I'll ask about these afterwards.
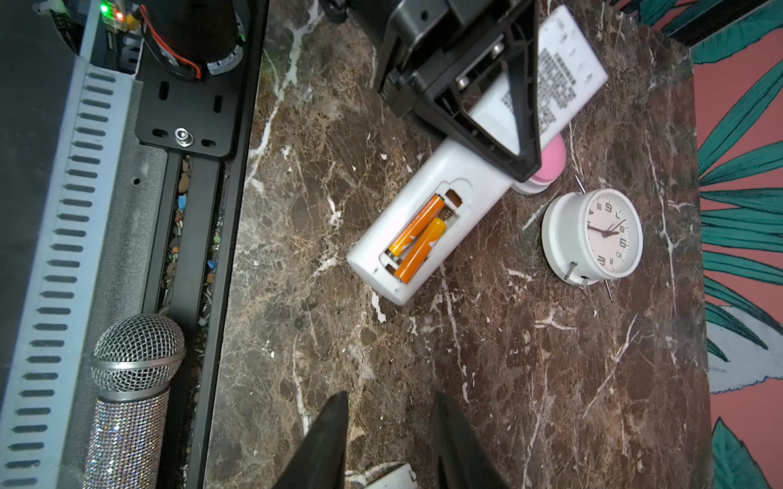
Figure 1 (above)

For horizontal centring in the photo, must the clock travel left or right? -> left
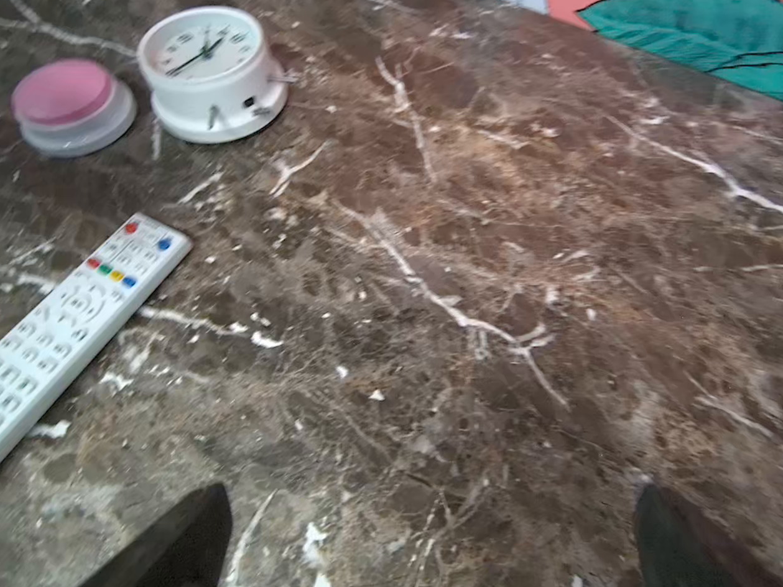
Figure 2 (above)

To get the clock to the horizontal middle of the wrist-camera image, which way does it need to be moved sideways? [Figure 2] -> right
